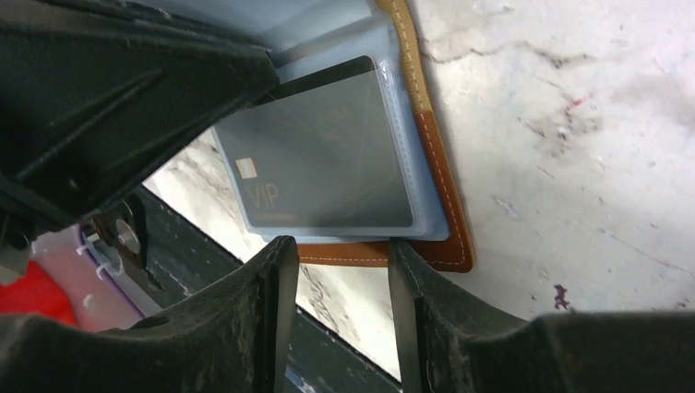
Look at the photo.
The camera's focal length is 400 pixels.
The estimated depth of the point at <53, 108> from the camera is four inches.
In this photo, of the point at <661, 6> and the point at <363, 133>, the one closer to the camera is the point at <661, 6>.
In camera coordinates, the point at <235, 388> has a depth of three inches.
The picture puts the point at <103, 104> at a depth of five inches.
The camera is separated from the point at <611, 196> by four inches.
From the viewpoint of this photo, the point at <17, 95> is four inches away.
